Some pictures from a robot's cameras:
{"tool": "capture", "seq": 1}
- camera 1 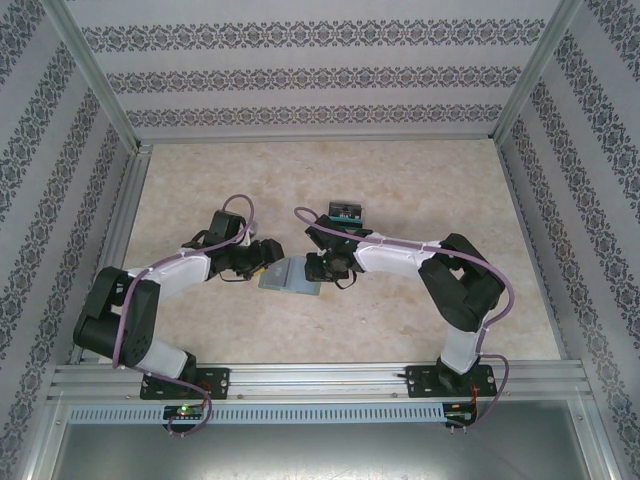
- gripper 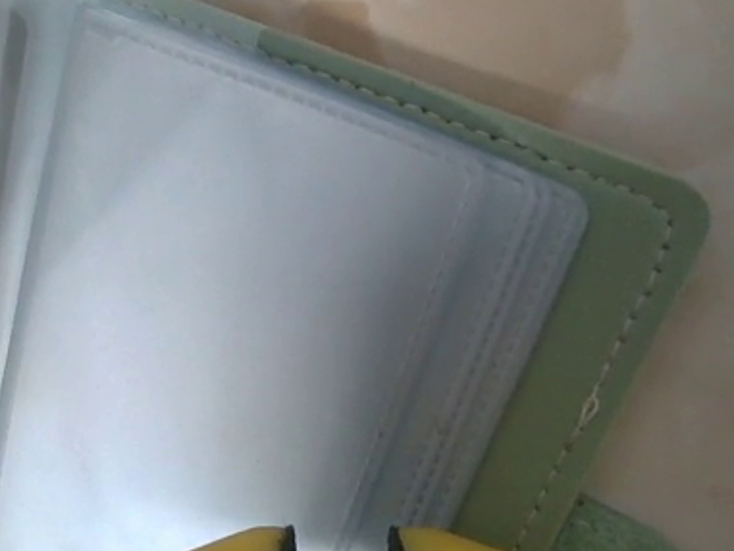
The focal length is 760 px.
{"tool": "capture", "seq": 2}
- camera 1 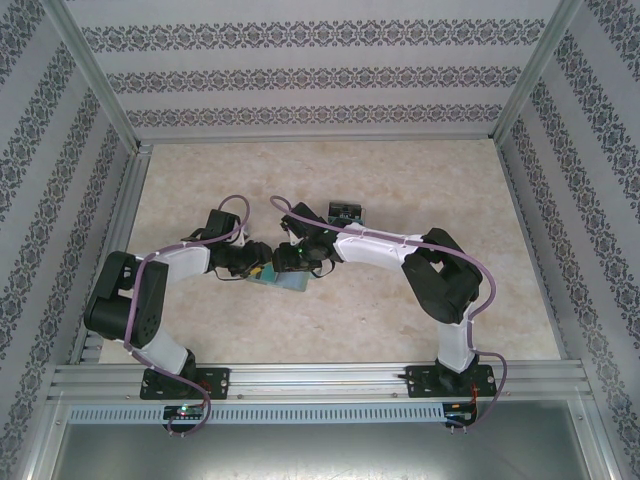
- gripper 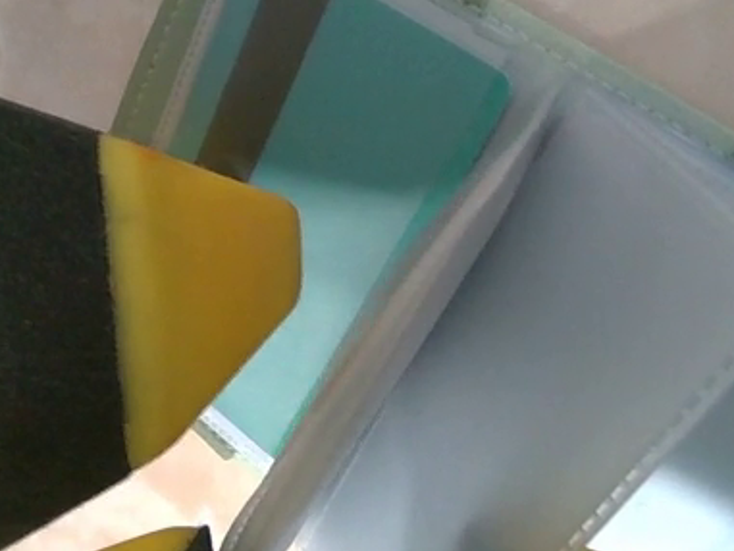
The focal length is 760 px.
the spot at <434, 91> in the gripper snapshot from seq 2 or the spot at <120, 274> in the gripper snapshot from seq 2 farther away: spot at <434, 91> in the gripper snapshot from seq 2
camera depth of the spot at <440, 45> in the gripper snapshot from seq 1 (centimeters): 9
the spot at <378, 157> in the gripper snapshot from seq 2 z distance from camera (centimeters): 13
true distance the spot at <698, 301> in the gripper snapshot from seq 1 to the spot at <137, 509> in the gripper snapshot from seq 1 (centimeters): 8
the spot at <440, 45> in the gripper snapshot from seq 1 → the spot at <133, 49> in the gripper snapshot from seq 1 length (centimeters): 4
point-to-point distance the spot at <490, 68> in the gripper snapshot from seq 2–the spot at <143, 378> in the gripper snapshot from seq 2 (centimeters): 7
